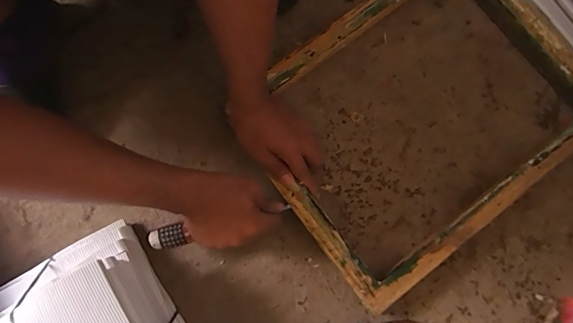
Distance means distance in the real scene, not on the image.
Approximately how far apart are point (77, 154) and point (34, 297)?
20.9cm

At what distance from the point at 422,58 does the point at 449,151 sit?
148mm

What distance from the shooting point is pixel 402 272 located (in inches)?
19.87

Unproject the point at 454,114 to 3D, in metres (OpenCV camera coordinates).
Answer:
(0.250, -0.070, 0.561)

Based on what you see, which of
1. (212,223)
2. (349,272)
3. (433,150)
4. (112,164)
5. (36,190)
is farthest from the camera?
(433,150)

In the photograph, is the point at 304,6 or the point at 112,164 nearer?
the point at 112,164

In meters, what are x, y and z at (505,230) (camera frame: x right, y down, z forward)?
(0.310, 0.098, 0.535)

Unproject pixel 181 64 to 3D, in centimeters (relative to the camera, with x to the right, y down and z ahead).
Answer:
(-15.8, -14.7, 58.7)

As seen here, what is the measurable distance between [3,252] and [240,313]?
1.079 ft

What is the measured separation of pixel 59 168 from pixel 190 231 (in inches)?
6.71

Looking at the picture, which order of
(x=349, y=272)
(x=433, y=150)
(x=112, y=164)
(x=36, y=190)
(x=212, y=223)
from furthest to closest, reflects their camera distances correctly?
(x=433, y=150)
(x=349, y=272)
(x=212, y=223)
(x=112, y=164)
(x=36, y=190)

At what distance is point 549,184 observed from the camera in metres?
0.53

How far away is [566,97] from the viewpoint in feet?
1.77

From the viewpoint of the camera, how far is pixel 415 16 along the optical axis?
0.58 m

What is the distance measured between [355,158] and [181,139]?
257mm

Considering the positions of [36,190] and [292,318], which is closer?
[36,190]

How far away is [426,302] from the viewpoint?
0.54 metres

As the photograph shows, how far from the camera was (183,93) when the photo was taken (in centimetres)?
58.2

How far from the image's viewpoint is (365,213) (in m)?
0.55

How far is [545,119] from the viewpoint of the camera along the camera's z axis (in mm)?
550

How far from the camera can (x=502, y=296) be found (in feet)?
1.72

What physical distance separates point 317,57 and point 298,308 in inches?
13.95

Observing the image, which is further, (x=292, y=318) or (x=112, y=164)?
(x=292, y=318)
